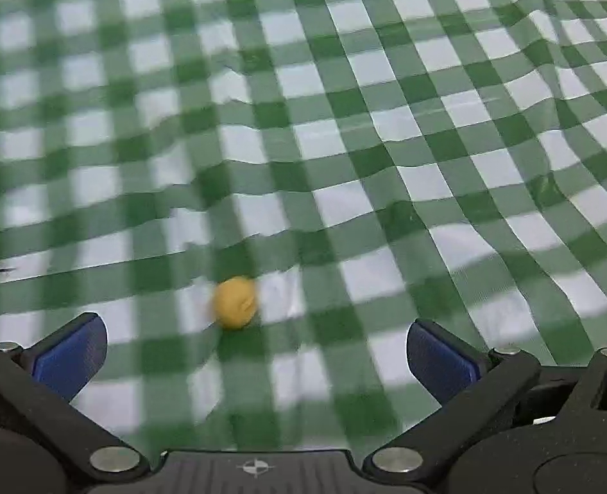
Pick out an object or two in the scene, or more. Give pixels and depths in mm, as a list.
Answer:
- cross [255,468]: 59 mm

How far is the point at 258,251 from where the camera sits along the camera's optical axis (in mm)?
286

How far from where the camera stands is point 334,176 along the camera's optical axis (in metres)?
0.325

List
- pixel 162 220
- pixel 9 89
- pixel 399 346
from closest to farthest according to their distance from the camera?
pixel 399 346 < pixel 162 220 < pixel 9 89

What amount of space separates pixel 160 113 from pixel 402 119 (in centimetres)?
18.5

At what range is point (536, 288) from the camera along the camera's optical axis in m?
0.249

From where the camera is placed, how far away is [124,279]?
0.910ft

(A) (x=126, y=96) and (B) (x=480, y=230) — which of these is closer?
(B) (x=480, y=230)

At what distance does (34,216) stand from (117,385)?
16.2cm

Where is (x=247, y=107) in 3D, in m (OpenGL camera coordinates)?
(-0.041, 0.103, -0.344)

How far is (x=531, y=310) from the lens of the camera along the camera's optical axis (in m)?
0.239

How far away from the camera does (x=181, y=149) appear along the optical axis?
1.077ft

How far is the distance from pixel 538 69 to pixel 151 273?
340 mm

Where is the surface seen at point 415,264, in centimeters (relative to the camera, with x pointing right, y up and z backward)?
(6.5, -1.1, -27.5)

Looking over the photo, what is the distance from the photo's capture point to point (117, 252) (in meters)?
0.292

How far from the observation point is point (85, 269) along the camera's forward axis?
11.06 inches

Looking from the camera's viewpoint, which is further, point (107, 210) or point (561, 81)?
point (561, 81)

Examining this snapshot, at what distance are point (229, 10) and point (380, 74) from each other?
14.3 centimetres
